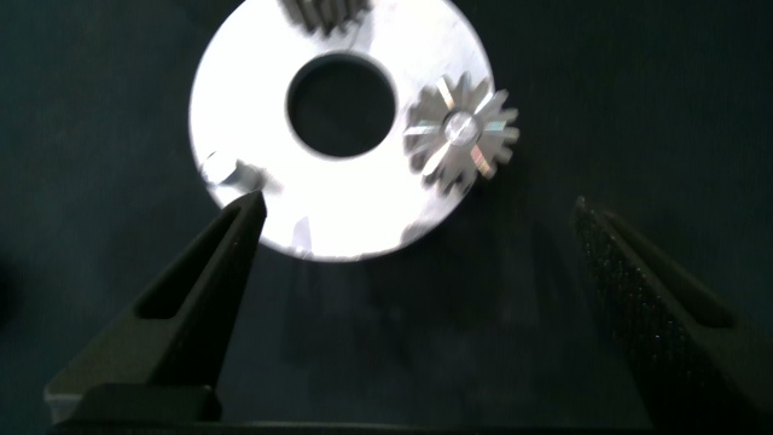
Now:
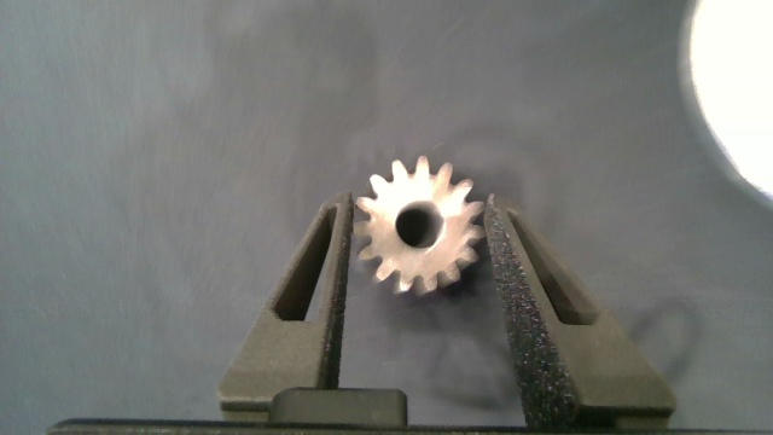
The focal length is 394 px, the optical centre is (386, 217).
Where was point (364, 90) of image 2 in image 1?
out of view
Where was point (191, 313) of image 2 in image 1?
out of view
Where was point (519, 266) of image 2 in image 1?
on the gripper
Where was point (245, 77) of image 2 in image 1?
out of view
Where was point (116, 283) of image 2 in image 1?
out of view
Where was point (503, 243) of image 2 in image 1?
on the gripper
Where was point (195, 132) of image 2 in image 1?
out of view
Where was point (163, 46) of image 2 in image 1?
out of view
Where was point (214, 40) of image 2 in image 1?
out of view
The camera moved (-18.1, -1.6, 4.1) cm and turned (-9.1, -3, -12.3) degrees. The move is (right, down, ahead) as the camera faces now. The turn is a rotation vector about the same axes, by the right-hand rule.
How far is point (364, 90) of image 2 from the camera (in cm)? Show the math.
In image 1: out of view, so can't triangulate
Depth by eye ≈ 14.9 cm
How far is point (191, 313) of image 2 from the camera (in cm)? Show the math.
In image 1: out of view, so can't triangulate
Depth by eye ≈ 16.0 cm
